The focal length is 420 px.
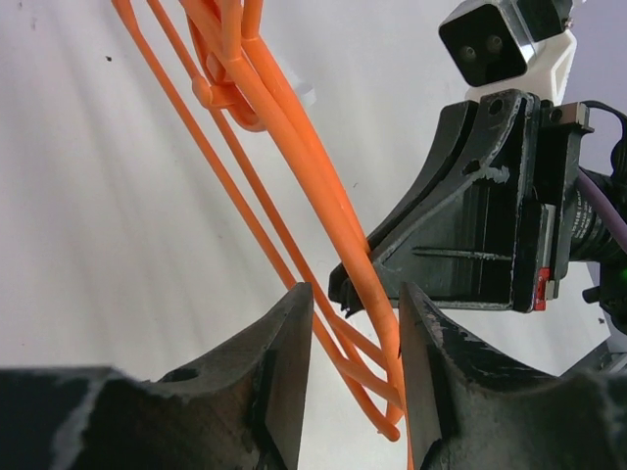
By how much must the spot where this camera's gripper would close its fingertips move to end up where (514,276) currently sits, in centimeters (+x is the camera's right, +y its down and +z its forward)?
(7.6, 0.0, 3.4)

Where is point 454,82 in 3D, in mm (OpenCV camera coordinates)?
(220, -238, 639)

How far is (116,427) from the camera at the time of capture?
36 millimetres

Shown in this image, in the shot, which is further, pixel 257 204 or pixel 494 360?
pixel 257 204

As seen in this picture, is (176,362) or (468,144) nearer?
(468,144)

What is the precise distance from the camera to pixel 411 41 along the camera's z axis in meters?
0.606

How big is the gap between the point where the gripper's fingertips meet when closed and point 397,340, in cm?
3.4

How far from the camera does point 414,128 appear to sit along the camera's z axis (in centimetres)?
54.7

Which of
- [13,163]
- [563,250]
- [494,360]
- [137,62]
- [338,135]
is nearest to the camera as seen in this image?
[494,360]

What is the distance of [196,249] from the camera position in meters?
0.344

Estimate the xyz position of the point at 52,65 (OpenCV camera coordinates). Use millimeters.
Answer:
(-187, -123, 326)

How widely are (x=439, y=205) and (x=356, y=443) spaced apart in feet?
0.910

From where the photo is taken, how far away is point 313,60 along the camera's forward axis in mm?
479

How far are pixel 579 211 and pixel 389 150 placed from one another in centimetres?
32.5

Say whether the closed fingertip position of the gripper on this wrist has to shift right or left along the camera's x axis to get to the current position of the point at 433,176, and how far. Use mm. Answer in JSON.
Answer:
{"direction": "right", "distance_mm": 42}

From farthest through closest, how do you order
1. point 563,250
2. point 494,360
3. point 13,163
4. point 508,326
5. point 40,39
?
point 508,326 > point 40,39 > point 13,163 > point 563,250 > point 494,360

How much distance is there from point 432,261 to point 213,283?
209mm

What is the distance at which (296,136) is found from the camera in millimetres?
160

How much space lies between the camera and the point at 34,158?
303 millimetres

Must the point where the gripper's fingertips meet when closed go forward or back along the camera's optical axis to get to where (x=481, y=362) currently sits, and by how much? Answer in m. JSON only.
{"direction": "back", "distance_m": 0.073}

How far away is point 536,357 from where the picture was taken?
55.7 centimetres

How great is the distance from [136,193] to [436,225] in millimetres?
240

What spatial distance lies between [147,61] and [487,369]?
0.375 m

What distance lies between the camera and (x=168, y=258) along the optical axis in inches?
13.03

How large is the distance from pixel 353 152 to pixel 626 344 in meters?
0.659

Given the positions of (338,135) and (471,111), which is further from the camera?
(338,135)

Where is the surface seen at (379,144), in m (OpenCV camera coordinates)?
(0.080, -0.108, 0.499)
